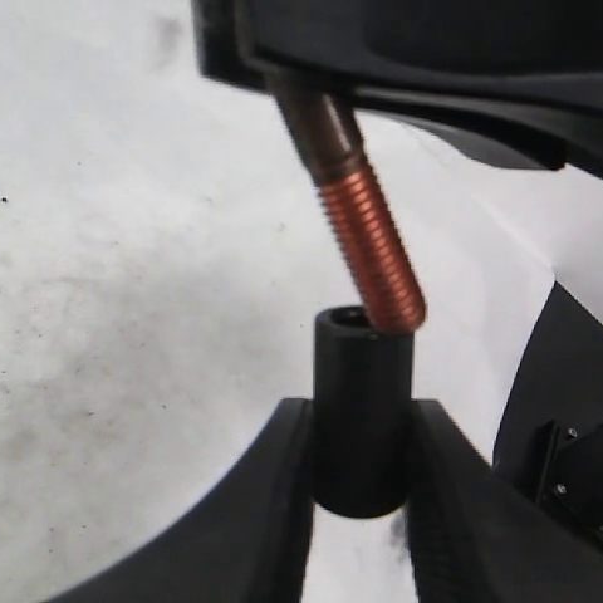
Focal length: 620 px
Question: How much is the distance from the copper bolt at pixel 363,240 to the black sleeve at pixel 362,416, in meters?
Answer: About 0.032 m, straight-line.

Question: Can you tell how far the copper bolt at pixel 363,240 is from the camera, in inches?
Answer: That's 3.5 in.

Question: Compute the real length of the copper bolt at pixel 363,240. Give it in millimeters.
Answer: About 42 mm, I think.

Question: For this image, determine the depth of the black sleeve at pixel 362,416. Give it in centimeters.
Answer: 10.3 cm.

